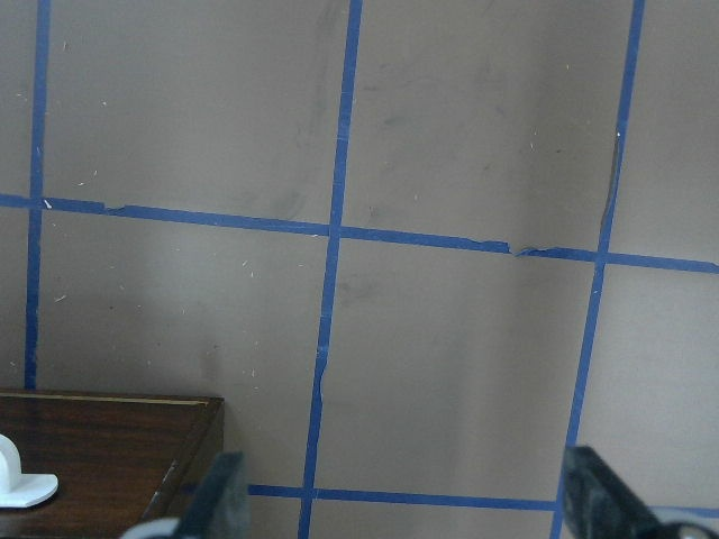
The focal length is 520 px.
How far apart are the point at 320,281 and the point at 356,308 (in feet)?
0.13

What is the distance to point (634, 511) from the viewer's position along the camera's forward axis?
11.1 cm

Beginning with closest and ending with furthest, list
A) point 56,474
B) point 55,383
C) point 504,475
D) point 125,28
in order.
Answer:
point 56,474 → point 125,28 → point 55,383 → point 504,475

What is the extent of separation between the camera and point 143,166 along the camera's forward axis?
42.5 cm

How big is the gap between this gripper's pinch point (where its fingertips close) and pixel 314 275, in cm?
29.6

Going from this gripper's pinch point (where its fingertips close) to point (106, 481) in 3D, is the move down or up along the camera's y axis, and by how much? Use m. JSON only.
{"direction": "down", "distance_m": 0.070}

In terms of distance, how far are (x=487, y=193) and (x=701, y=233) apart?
0.20m

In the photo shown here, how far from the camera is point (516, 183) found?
1.470ft

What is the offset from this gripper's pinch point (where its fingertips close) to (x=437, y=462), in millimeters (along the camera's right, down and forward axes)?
(58, 117, 317)

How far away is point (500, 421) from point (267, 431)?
0.690ft

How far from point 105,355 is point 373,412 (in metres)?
0.24

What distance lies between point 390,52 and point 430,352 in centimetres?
25.6

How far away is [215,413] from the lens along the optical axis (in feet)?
1.40

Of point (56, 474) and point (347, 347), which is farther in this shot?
point (347, 347)

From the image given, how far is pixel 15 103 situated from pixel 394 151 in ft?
1.00

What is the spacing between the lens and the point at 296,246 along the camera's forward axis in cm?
44.2

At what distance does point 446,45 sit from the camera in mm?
428

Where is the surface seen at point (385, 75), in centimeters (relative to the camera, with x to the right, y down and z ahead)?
(2.0, -16.1, 42.8)

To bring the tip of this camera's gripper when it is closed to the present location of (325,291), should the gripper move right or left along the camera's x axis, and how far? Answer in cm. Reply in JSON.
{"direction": "left", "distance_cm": 4.3}

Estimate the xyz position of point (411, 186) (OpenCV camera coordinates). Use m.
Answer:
(0.043, -0.072, 0.442)

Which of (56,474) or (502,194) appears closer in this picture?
(56,474)

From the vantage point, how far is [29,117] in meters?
0.41

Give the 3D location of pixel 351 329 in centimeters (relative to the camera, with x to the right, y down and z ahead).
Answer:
(-0.9, 5.1, 45.5)

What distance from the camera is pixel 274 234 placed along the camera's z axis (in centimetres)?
44.0

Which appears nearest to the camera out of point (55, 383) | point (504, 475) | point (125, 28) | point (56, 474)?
point (56, 474)

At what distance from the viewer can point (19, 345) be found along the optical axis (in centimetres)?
43.7

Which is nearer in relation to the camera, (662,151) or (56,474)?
(56,474)
